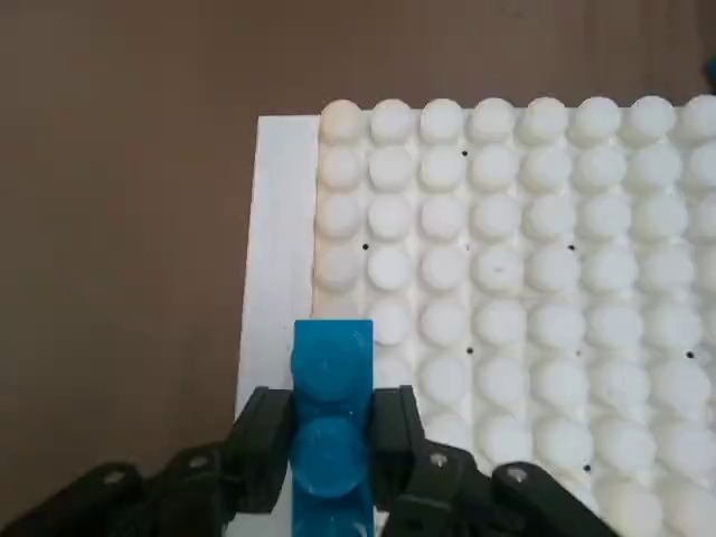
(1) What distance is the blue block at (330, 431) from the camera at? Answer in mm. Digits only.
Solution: 129
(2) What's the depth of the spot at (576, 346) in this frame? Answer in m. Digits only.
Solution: 0.241
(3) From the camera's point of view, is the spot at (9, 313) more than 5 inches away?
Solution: Yes
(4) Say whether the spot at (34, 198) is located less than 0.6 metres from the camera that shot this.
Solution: Yes
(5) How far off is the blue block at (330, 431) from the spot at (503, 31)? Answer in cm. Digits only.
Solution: 31.5
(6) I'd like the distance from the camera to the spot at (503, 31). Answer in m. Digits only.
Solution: 0.317
